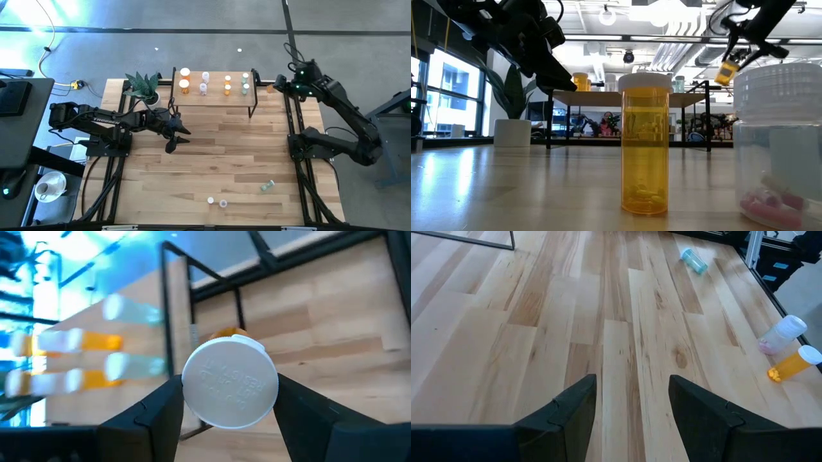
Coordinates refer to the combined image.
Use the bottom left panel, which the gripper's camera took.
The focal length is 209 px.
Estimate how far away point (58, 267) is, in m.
2.75
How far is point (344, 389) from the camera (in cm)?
26.8
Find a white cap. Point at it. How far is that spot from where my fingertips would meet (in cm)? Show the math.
Where the fingertips would meet: at (229, 382), depth: about 10.9 cm
White cap: at (230, 382), depth: about 9.6 cm
Forward = object depth - fingertip depth = 9.6 - 10.9 = -1.3 cm
Right of the fingertips: about -0.1 cm
Down from the fingertips: about -0.2 cm
Straight-line distance = sqrt(forward^2 + right^2 + down^2) = sqrt((-1.3)^2 + (-0.1)^2 + (-0.2)^2) = 1.3 cm
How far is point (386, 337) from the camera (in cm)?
25.0
